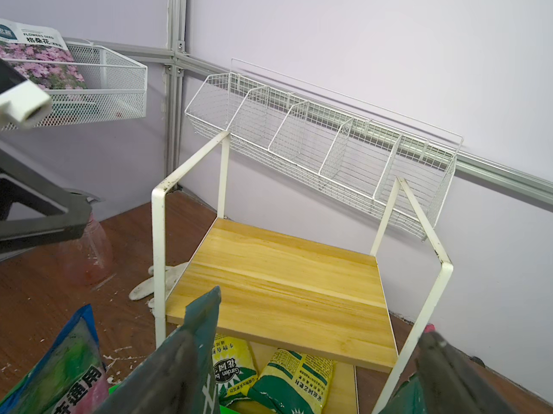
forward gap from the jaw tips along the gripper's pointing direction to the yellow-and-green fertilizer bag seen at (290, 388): 8 inches.
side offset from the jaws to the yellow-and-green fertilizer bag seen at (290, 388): 1 inch left.
